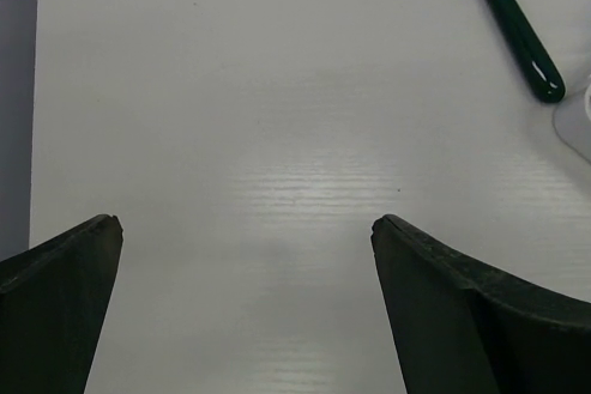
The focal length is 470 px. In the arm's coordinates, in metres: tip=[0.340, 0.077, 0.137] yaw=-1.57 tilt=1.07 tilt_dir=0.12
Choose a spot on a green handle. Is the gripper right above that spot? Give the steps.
Green handle: at (540, 71)
Where the gripper would land: (302, 233)
Offset right in the picture ≈ 0.130 m
Offset up in the picture ≈ 0.082 m
Picture right, in the arm's axes = (cos(yaw), sin(yaw)) = (cos(-1.57), sin(-1.57)) = (0.001, -1.000)
Picture up, in the arm's axes = (-sin(yaw), cos(yaw)) = (1.000, 0.001)
Move = offset right × picture right + offset up × picture up = 0.130 × (0.001, -1.000) + 0.082 × (1.000, 0.001) = (0.082, -0.130) m
Target = tip + move = (0.340, 0.077) + (0.082, -0.130) = (0.422, -0.053) m
Length of the move = √(0.082² + (-0.130)²) = 0.154 m
Lined up (within 0.02 m)? 0.154 ≥ 0.02, so no
